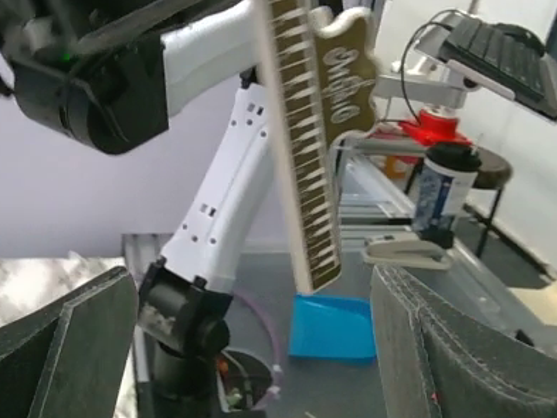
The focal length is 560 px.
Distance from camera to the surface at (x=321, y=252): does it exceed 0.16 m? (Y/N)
Y

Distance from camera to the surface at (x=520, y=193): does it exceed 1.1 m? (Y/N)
Y

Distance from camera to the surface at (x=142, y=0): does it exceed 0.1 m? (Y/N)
Y

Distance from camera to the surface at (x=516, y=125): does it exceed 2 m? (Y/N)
Y

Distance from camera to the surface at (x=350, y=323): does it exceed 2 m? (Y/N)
N

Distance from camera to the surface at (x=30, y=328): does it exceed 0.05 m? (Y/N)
Y

